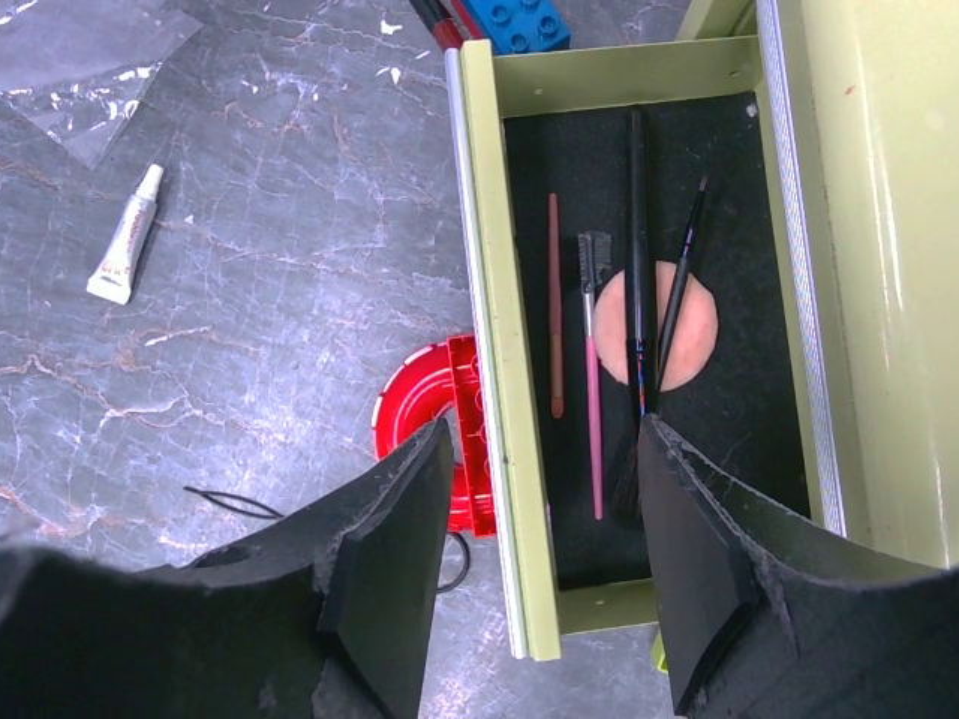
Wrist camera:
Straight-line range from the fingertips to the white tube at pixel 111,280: two hundred eighty-three millimetres.
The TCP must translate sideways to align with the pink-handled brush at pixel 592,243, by twenty-one millimetres right.
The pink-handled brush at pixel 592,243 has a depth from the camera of three hundred six millimetres.
